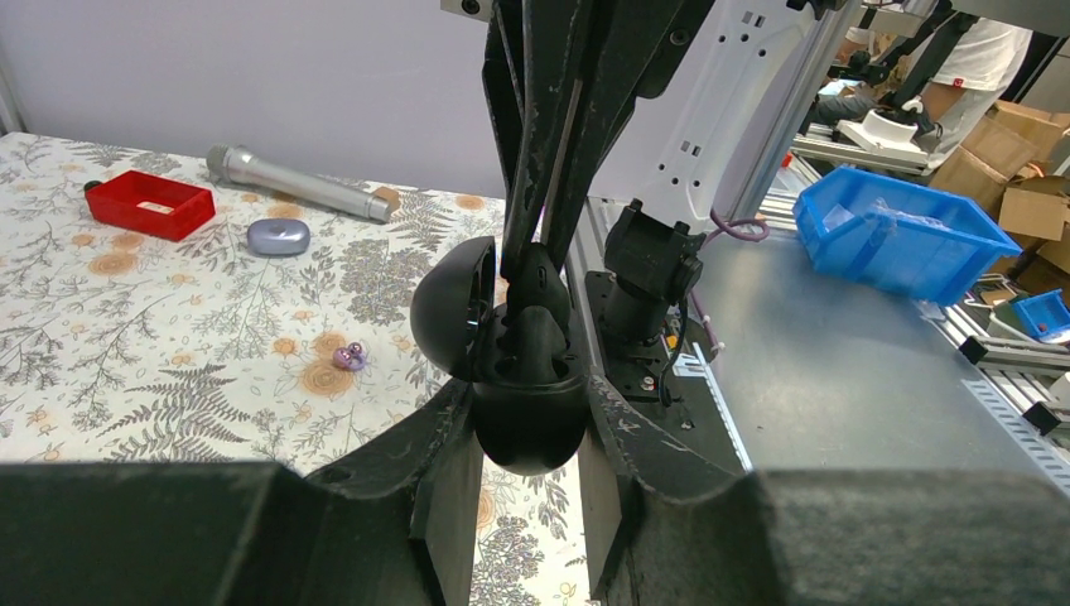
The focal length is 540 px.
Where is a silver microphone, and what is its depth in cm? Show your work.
Pixel: (232, 163)
Edge pixels: (207, 154), (389, 214)
Apparent size = sqrt((389 - 207)^2 + (214 - 154)^2) = 192 px
Physical size: about 23.4 cm
Distance = focal length * physical size / apparent size = 540 * 23.4 / 192 = 65.8 cm
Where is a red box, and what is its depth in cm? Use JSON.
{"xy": [124, 198], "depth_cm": 60.0}
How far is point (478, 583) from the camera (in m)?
0.362
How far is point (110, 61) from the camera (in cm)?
66.8
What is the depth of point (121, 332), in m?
0.468
